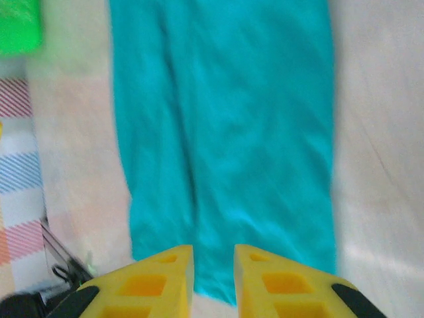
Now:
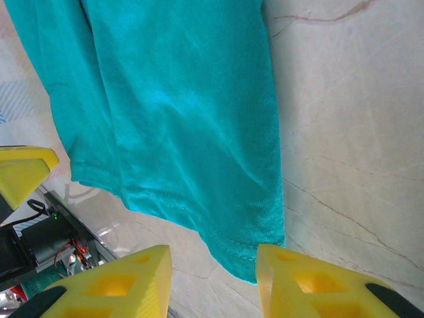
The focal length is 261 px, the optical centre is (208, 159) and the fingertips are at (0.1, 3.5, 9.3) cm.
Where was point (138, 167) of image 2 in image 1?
[212, 260]
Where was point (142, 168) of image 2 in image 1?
[215, 262]
